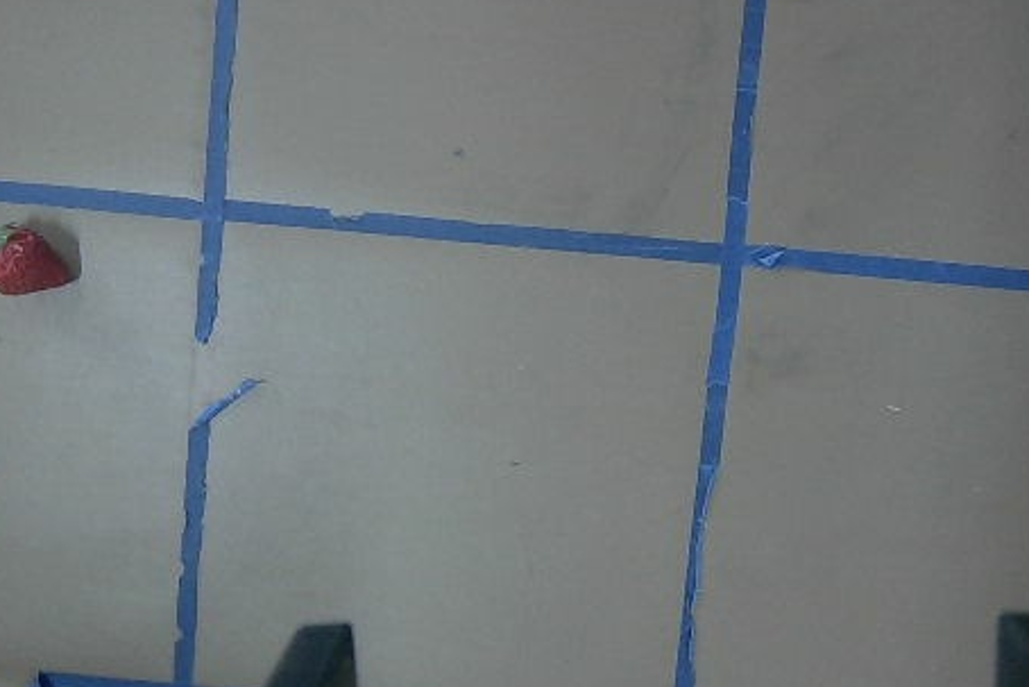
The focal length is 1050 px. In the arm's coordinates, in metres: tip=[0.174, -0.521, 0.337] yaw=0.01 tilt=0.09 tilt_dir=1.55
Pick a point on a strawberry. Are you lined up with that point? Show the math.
Strawberry: pixel (21, 261)
Going straight down, the gripper lands at: (623, 373)
Error right in the picture ≈ -0.265 m
Error up in the picture ≈ 0.060 m
Picture right, in the arm's axes = (cos(yaw), sin(yaw)) = (cos(0.01), sin(0.01)) = (1.000, 0.010)
Picture up, in the arm's axes = (-sin(yaw), cos(yaw)) = (-0.010, 1.000)
Move = error right * picture right + error up * picture up = -0.265 * (1.000, 0.010) + 0.060 * (-0.010, 1.000) = (-0.266, 0.057) m
Target = tip + move = (0.174, -0.521) + (-0.266, 0.057) = (-0.092, -0.464) m
Distance to move = sqrt((-0.266)^2 + 0.057^2) = 0.272 m
Lined up (within 0.02 m)? 0.272 >= 0.02, so no
